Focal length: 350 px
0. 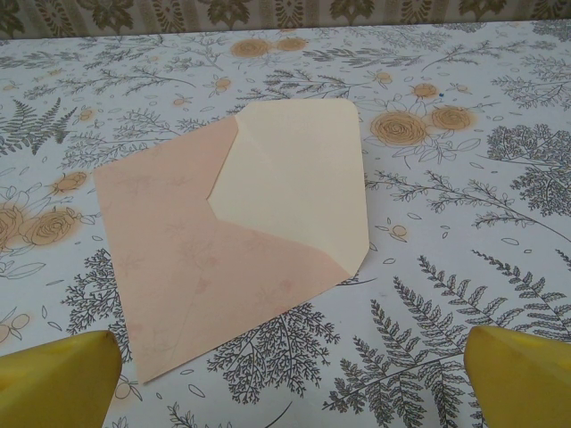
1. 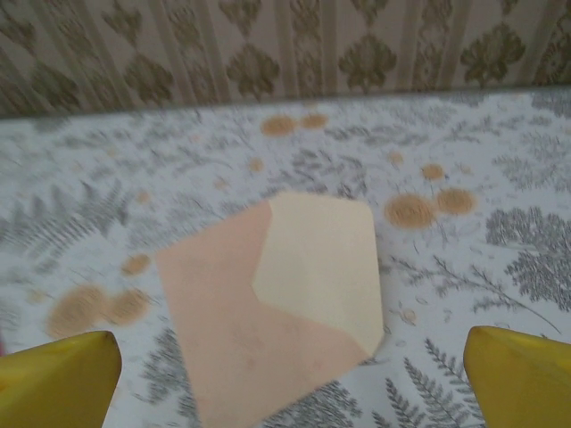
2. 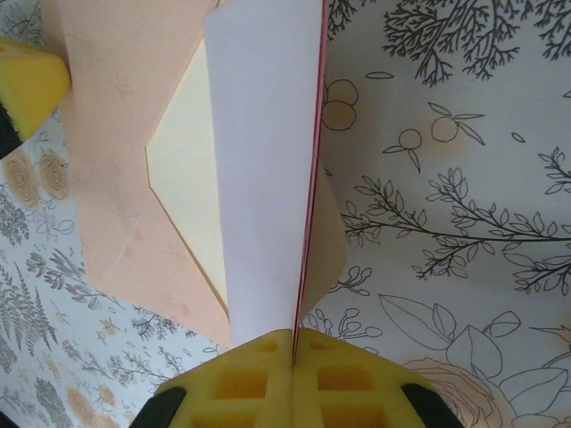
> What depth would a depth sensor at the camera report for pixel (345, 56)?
3.9 inches
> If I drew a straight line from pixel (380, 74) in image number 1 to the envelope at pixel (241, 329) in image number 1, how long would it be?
13.6 inches
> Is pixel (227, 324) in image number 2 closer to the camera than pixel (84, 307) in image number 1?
yes
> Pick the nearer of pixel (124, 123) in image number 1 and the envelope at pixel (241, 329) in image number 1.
the envelope at pixel (241, 329) in image number 1
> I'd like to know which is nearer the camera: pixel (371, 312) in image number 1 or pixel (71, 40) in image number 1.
pixel (371, 312) in image number 1
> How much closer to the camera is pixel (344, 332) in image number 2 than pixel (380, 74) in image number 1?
11.9 inches
